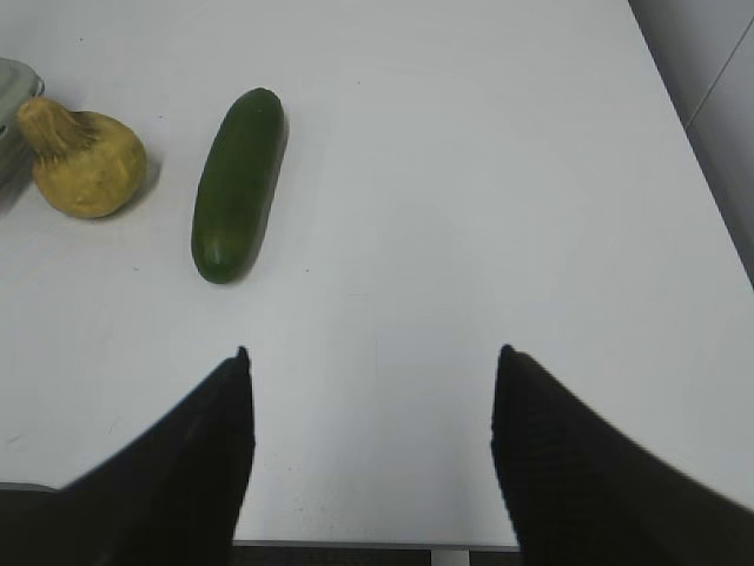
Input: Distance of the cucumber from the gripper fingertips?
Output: 30.6 cm
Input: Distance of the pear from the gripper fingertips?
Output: 33.8 cm
